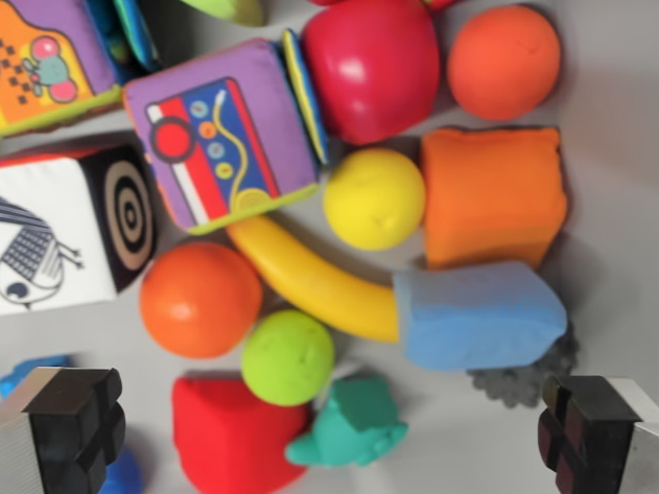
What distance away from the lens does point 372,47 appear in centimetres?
26.1

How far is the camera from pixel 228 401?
13.95 inches

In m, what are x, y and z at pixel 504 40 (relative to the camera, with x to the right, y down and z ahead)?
(0.086, -0.102, 0.273)

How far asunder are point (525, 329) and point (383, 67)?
0.139 m

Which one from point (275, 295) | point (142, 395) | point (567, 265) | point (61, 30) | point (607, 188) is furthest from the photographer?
point (142, 395)

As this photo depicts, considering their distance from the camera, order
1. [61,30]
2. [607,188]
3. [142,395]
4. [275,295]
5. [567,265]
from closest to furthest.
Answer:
[61,30] < [607,188] < [567,265] < [275,295] < [142,395]

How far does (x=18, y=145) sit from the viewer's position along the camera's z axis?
0.342m

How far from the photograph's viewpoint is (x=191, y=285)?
0.306m

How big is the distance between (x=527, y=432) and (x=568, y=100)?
23.1cm

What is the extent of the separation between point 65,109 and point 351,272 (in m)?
0.191

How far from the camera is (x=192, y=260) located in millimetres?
313

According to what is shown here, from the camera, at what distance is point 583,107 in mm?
289

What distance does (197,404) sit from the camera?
0.357 meters

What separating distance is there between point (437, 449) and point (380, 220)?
195 millimetres

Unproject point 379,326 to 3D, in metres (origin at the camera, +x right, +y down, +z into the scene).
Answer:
(0.030, 0.048, 0.339)

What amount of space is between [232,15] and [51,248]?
145 millimetres

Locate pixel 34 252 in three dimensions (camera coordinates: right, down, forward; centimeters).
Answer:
(-14.7, 0.3, 28.1)

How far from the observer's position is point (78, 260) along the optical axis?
283 mm

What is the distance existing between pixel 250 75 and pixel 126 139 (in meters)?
0.117

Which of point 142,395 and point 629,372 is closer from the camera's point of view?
point 629,372

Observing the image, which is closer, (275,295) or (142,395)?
(275,295)

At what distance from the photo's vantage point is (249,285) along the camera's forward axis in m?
0.326

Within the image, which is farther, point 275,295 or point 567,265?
point 275,295
